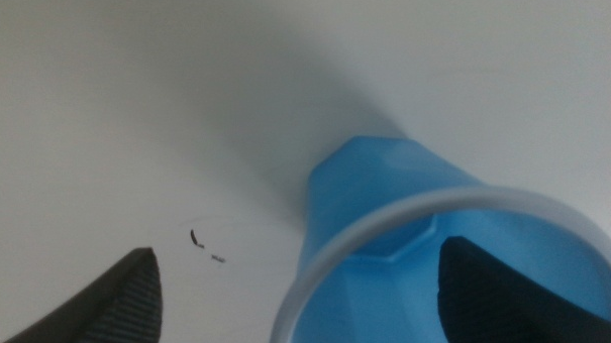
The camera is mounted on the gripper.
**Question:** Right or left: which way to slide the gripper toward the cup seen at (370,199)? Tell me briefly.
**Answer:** Right.

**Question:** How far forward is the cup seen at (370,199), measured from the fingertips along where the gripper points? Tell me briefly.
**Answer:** About 44mm along the axis.

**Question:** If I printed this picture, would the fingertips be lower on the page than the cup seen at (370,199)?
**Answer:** Yes.

